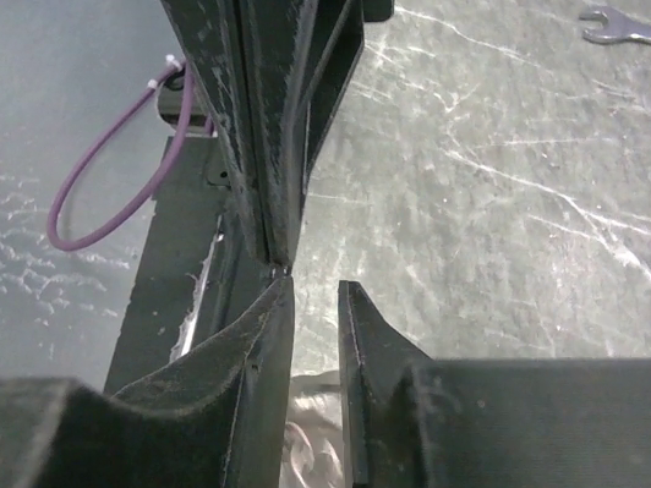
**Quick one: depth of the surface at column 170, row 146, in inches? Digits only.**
18.2

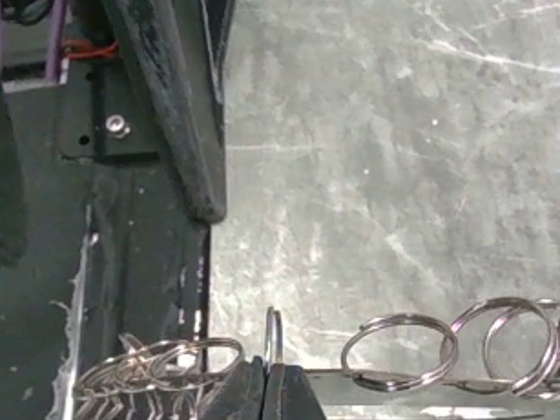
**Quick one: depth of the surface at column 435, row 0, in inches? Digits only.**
17.5

